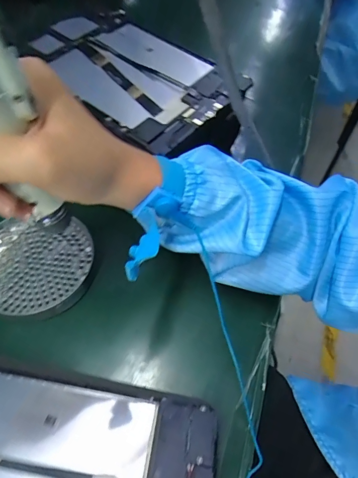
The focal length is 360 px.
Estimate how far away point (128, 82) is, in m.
0.369
